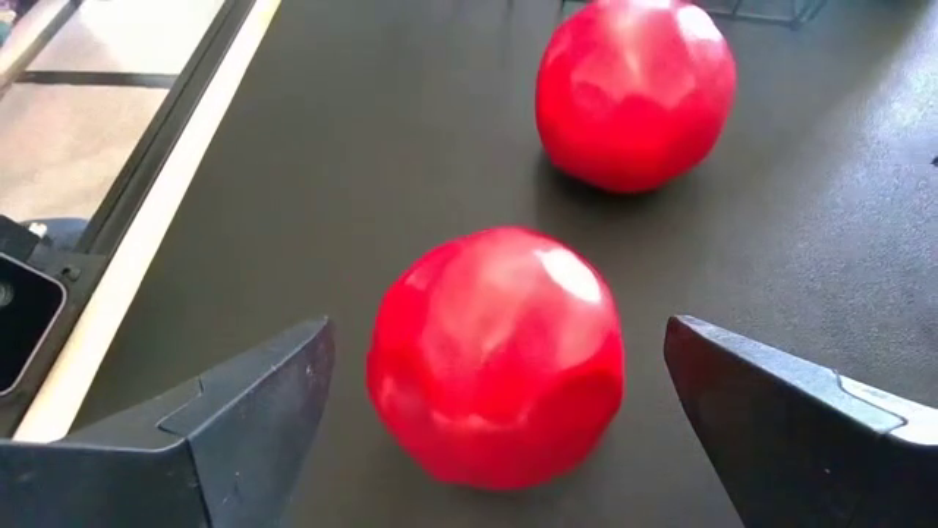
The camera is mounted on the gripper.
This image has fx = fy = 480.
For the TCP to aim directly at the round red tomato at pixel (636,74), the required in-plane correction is 4 centimeters to the right and 6 centimeters up.
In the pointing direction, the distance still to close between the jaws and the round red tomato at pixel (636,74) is 7 centimeters.
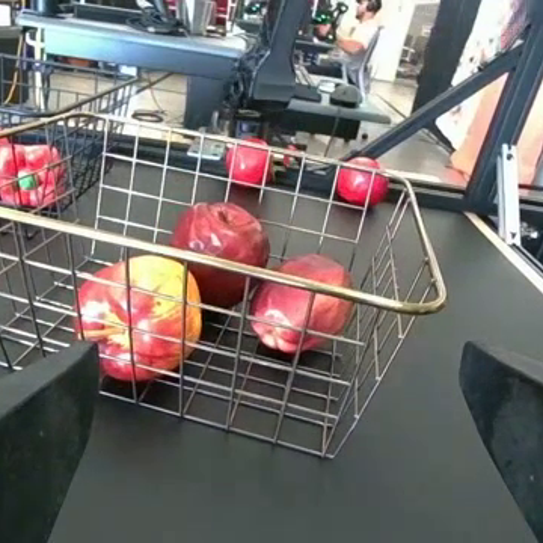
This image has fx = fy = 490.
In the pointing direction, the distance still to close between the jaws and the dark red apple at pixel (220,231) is 23 centimeters.
